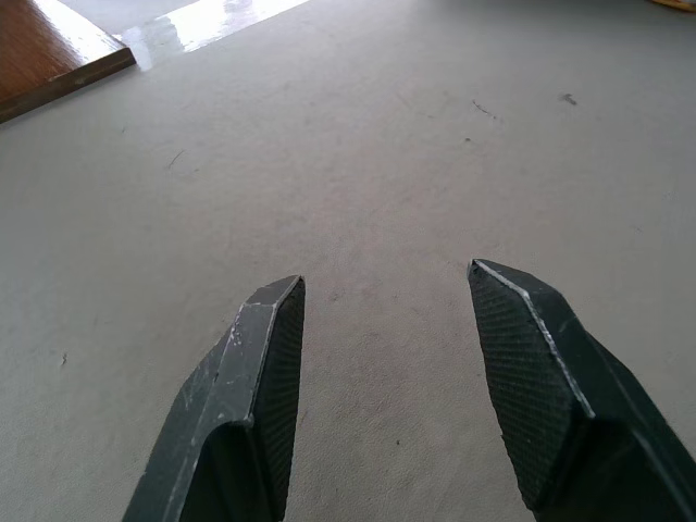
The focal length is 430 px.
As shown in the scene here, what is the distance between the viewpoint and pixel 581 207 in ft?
0.468

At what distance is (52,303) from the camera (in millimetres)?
137

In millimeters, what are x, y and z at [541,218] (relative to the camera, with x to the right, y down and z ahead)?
(64, -15, 141)

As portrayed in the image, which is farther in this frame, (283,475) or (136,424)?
(136,424)

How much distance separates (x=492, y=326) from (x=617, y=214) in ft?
0.244

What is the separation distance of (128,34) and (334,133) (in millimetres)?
162

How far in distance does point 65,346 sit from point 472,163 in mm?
149

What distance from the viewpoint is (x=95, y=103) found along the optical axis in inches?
8.03

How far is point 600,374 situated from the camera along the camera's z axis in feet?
0.201

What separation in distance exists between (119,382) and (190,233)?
5.6cm

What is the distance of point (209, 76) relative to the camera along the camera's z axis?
0.213 metres

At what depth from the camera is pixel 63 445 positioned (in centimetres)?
10.8

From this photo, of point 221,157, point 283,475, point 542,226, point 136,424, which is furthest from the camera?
point 221,157

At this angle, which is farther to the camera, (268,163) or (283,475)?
(268,163)

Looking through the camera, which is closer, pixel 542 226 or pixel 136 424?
pixel 136 424

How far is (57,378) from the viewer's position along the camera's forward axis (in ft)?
0.395

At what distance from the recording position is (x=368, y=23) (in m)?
0.240

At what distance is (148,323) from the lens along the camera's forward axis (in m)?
0.129

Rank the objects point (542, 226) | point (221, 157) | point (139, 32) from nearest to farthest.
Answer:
point (542, 226)
point (221, 157)
point (139, 32)

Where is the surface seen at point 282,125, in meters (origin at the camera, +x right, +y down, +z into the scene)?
(-0.029, -0.060, 0.186)

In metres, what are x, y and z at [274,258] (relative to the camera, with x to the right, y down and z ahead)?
(-0.024, -0.001, 0.142)

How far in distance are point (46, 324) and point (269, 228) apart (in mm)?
76

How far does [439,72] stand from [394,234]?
0.105m
